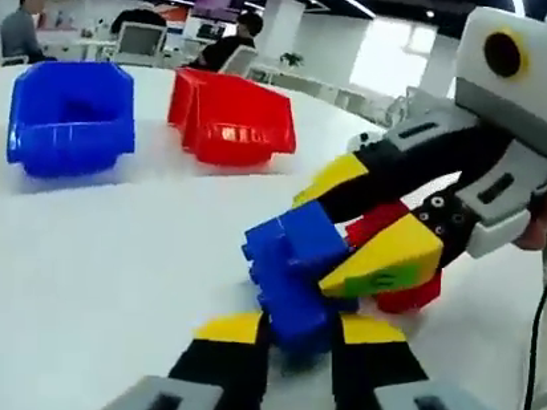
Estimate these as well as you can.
Q: Check: the blue bin at (69, 116) nearer than 100 mm to camera? (Y/N)
A: N.
Q: does the camera sit more than 1000 mm from the spot at (449, 5)
(Y/N)
A: Y.
Q: Please report the distance between the lens and the blue block at (295, 268).
A: Roughly 108 mm.
Q: Estimate how far from the lens the spot at (254, 279) is.
A: Roughly 124 mm.
